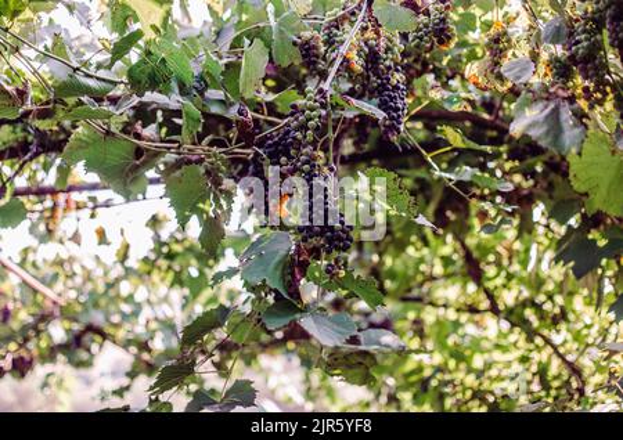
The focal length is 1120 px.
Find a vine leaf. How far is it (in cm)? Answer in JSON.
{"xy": [110, 161], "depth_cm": 148.4}
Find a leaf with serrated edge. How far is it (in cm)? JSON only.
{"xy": [267, 260], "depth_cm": 124.1}
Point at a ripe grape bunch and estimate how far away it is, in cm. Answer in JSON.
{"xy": [310, 168], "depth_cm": 121.1}
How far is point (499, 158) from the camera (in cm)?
197.5
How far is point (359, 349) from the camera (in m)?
1.54
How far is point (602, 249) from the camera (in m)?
1.64
